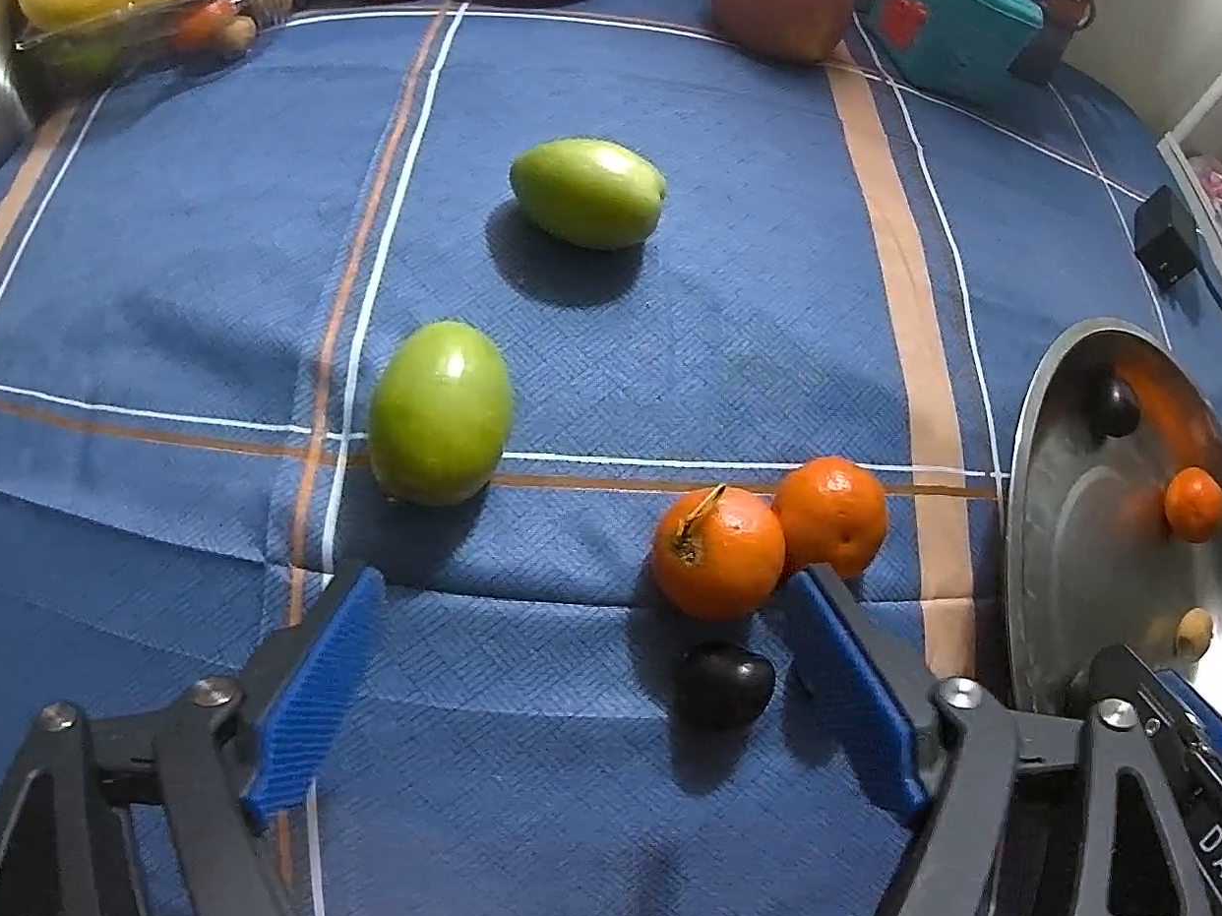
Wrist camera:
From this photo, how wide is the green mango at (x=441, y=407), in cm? Around 3.7 cm.
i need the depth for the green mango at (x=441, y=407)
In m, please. Around 0.146 m.
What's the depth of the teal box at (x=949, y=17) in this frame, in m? Around 0.229 m.
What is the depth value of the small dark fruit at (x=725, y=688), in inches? Around 5.5 in.
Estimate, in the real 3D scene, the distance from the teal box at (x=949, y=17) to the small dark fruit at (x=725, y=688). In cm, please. Around 33.5 cm.
